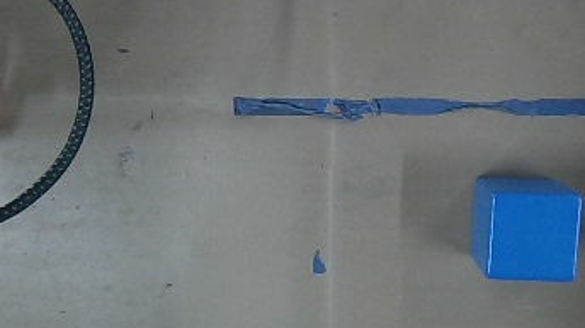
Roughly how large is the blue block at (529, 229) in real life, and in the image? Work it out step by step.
True size ≈ 6.0 cm
Edges: (472, 227), (579, 231)
Size in pixels = sqrt((579 - 472)^2 + (231 - 227)^2) = 107 px
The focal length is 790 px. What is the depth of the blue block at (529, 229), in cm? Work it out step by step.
Depth = focal length * true size / size in pixels = 790 * 6.0 / 107 = 44.3 cm
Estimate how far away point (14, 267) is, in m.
0.479
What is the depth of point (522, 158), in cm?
46.9
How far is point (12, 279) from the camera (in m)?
0.480
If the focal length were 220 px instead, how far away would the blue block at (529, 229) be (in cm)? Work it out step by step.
Depth = focal length * true size / size in pixels = 220 * 6.0 / 107 = 12.3 cm
